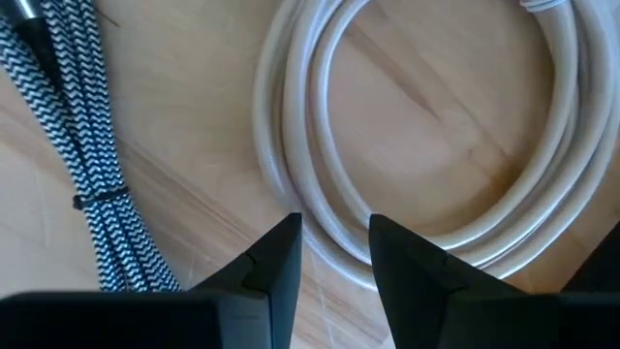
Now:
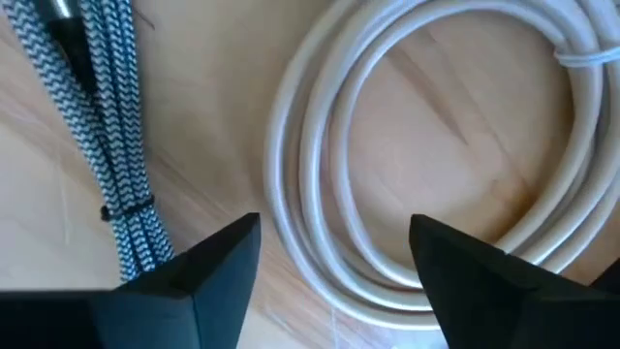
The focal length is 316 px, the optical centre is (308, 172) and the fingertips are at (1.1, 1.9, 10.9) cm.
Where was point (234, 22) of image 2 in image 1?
[196, 18]
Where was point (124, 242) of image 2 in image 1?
[97, 228]
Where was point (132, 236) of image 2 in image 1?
[105, 222]
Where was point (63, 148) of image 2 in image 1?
[36, 145]
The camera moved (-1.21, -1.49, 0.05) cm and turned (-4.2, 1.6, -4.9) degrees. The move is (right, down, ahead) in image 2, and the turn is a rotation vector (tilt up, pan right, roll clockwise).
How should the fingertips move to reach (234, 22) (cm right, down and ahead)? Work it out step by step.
Same point in image 1: (196, 18)
Lens distortion: small
With the camera's turn undone = (196, 18) rotated by (4.2, -1.6, 4.9) degrees = (196, -24)
Disparity in y = -24 − 22 = -46 px
Pixels from centre = -24 − 172 = -196 px
Depth = (focal length × move down − pixels from centre × move ahead) / disparity = (316 × (-1.49) − (-196) × 0.05) / (-46) = (-470.84 − (-9.8)) / (-46) = -461.04 / (-46) = 10.0 cm
Right of the camera = (x − centre x) × depth / focal length = (234 − 308) × 10.0 / 316 = -2.3 cm
Down from the camera = (y − centre y) × depth / focal length = (22 − 172) × 10.0 / 316 = -4.7 cm
From the fingertips = (right, down, depth) − fingertips = (-2.3, -4.7, 10.0) − (1.1, 1.9, 10.9) = (-3.4, -6.6, -0.9) cm
If I closed now, would that point be between the fingertips? no
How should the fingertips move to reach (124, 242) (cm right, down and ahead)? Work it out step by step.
Same point in image 1: (97, 228)
Lens distortion: small
With the camera's turn undone = (97, 228) rotated by (4.2, -1.6, 4.9) degrees = (83, 187)
Disparity in y = 187 − 242 = -55 px
Pixels from centre = 187 − 172 = 15 px
Depth = (focal length × move down − pixels from centre × move ahead) / disparity = (316 × (-1.49) − 15 × 0.05) / (-55) = (-470.84 − 0.75) / (-55) = -471.59 / (-55) = 8.6 cm
Right of the camera = (x − centre x) × depth / focal length = (124 − 308) × 8.6 / 316 = -5.0 cm
Down from the camera = (y − centre y) × depth / focal length = (242 − 172) × 8.6 / 316 = 1.9 cm
From the fingertips = (right, down, depth) − fingertips = (-5.0, 1.9, 8.6) − (1.1, 1.9, 10.9) = (-6.1, 0.0, -2.3) cm
If I closed now, would that point be between the fingertips? no
